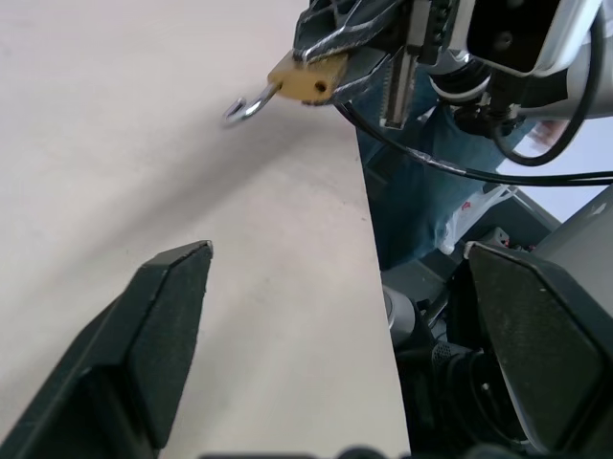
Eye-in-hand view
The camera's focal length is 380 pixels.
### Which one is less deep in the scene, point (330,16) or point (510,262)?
Point (510,262) is closer.

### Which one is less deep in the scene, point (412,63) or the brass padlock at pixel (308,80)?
The brass padlock at pixel (308,80) is closer.

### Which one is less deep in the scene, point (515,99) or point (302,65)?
Point (302,65) is closer.

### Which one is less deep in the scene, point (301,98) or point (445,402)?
Point (301,98) is closer.

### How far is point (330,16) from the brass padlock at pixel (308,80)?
It comes to 0.025 m.

